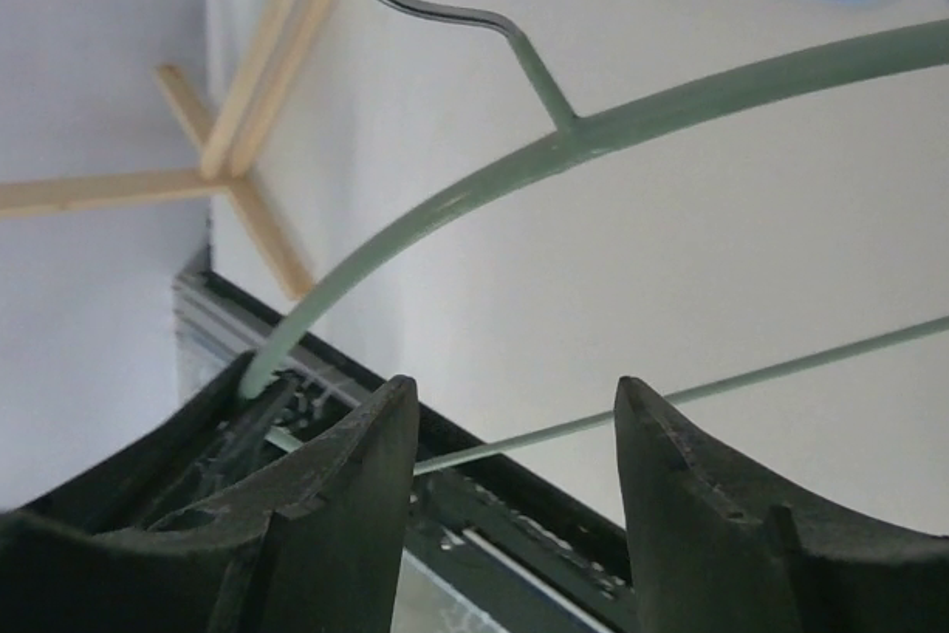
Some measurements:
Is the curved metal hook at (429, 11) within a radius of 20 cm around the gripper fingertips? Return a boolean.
False

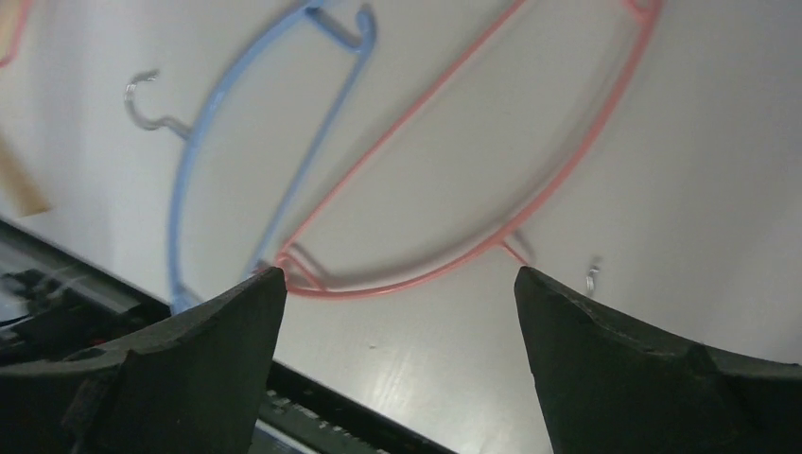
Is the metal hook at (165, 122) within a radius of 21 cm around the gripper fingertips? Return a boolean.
False

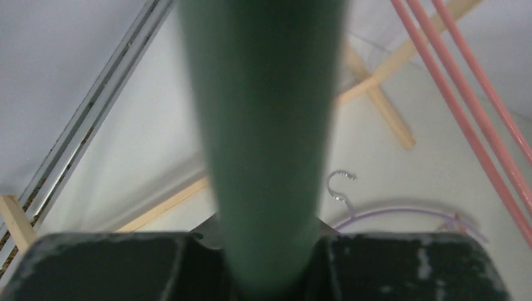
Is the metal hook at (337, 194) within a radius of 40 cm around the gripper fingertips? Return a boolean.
True

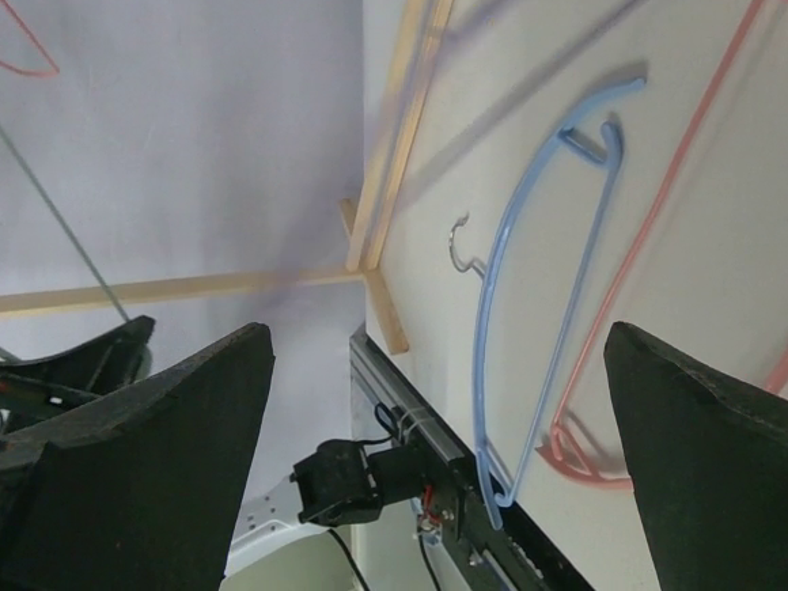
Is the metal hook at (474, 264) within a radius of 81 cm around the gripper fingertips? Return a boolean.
True

